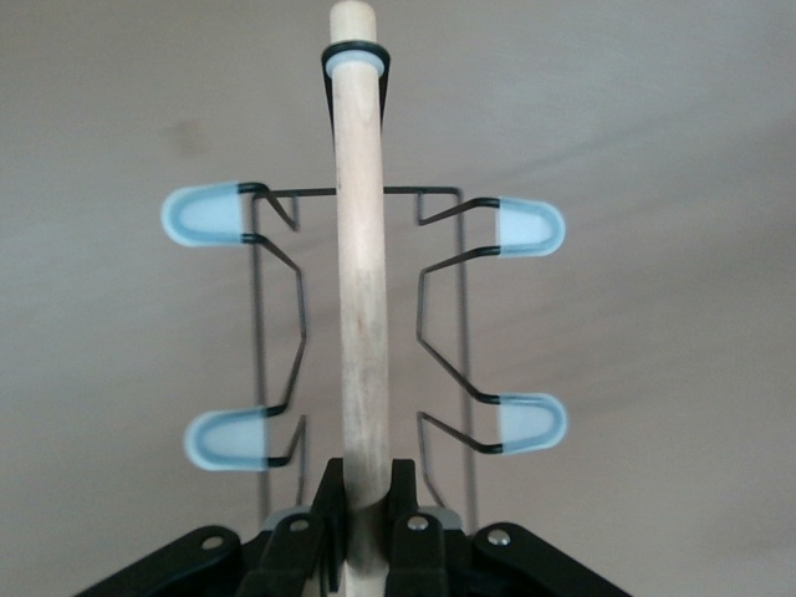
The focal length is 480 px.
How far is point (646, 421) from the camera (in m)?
0.486
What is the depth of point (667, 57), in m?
0.422
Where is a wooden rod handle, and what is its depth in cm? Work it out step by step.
Location: (355, 77)
Edge pixels: (341, 328), (386, 327)
Size in the image = sqrt((386 - 341)^2 + (328 - 327)^2) = 45 px
Real size ≈ 1.3 cm
Distance = focal length * real size / size in the image = 480 * 1.3 / 45 = 13.9 cm
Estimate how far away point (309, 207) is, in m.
0.444
